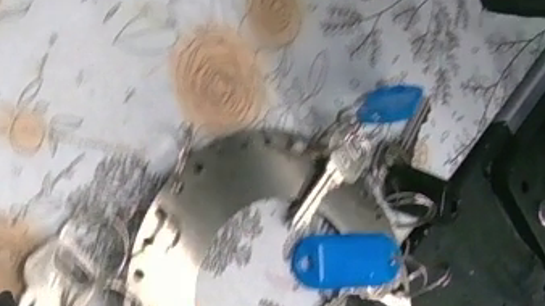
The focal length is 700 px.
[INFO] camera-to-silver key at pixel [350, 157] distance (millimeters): 285
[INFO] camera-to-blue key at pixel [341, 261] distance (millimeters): 275
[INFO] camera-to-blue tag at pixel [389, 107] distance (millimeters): 278
